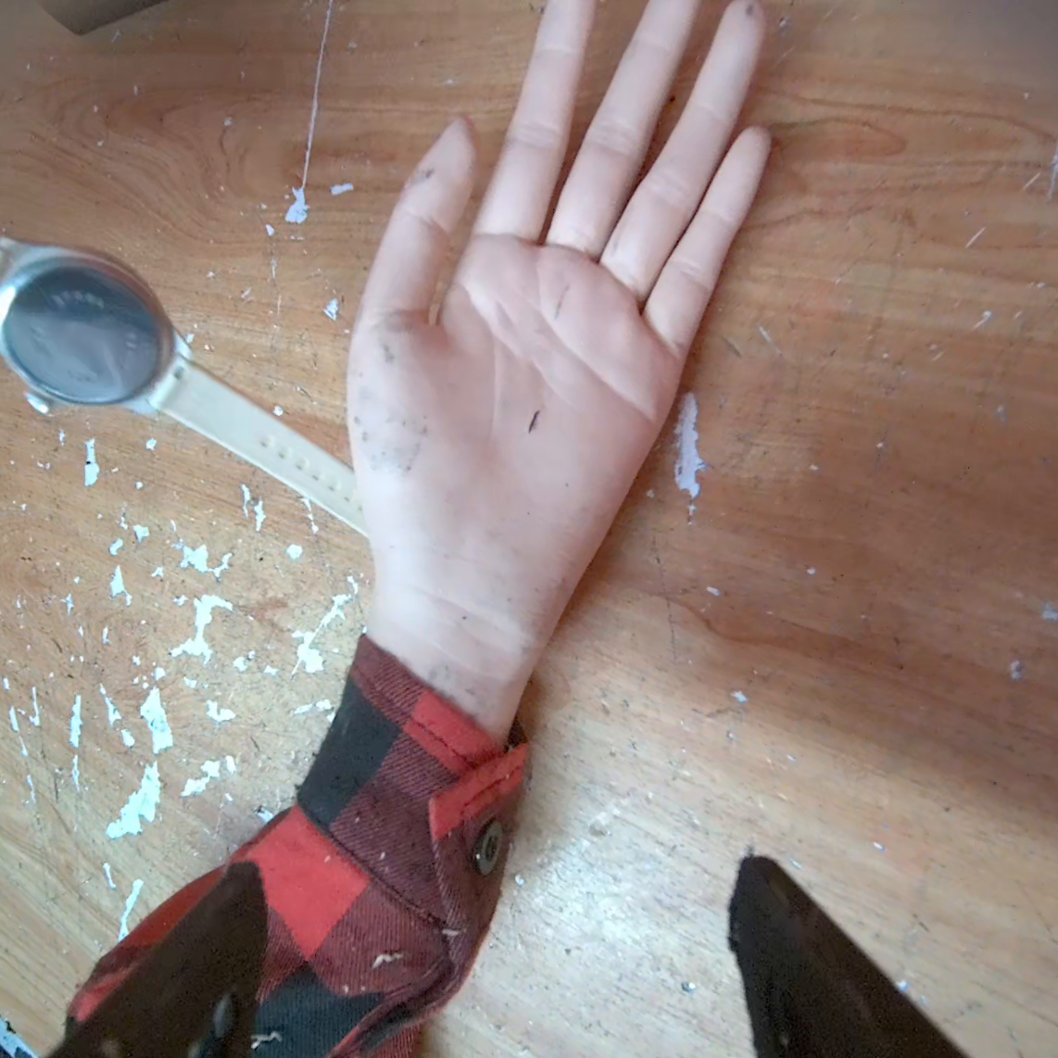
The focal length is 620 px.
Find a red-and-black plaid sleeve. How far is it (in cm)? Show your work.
Position in the image: (380, 862)
Edge pixels: (247, 844), (473, 956)
Span in the image = √((473 - 247)² + (956 - 844)²) = 252 px
Real span ≈ 6.4 cm
Depth = focal length · real span / span in the image = 620 · 6.4 / 252 = 15.7 cm
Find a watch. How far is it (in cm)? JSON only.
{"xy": [70, 314], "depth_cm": 12.7}
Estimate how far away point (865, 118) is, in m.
0.17
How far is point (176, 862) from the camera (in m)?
0.24
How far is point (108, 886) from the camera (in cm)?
25.5
